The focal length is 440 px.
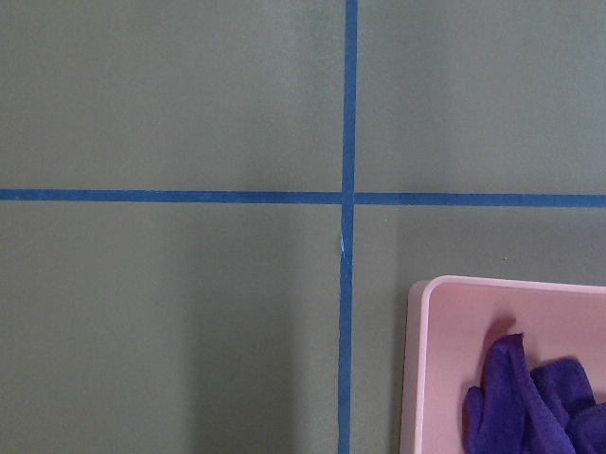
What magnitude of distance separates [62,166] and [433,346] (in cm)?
35.0

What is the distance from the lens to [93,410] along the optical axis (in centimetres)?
37.0

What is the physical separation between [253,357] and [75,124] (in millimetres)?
257

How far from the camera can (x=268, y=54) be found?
1.234 feet

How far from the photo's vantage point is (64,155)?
1.263 ft

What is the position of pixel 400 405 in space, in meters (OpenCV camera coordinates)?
(0.077, 0.145, 0.353)

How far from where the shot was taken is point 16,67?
39.3cm

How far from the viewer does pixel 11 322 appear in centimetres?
38.0

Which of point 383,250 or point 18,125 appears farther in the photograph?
point 18,125

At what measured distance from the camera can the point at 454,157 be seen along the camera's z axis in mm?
360

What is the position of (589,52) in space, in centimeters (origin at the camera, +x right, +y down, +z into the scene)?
(23.3, -14.2, 35.6)

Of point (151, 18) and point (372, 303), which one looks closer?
point (372, 303)

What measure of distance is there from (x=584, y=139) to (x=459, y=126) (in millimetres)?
100

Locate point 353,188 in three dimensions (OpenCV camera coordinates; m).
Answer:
(0.041, -0.031, 0.365)

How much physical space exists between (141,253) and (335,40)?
24.6cm

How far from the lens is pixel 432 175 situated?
0.361m

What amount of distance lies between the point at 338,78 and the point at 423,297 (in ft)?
0.675

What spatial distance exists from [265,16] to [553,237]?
0.302 metres

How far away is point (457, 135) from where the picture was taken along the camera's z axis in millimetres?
361

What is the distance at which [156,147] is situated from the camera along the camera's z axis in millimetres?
379

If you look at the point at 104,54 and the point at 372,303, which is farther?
the point at 104,54
